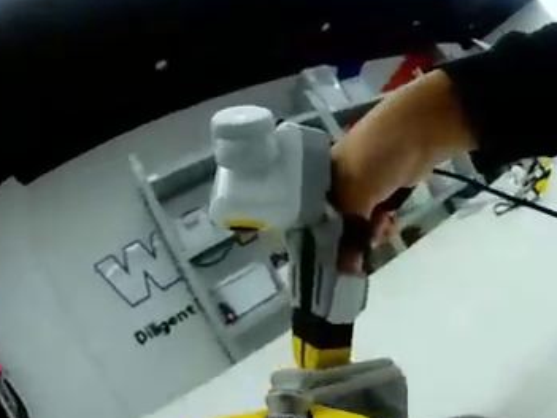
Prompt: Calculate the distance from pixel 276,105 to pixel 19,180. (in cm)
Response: Around 255 centimeters, point to point.

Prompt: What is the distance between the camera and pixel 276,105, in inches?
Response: Approximately 131 inches.

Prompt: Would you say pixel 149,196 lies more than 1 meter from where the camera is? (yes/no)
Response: Yes.

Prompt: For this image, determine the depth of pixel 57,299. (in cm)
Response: Close to 216 centimeters.

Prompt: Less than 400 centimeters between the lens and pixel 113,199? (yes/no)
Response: Yes.

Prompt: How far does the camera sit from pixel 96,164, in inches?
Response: Pixel 96,164 sits about 104 inches away.

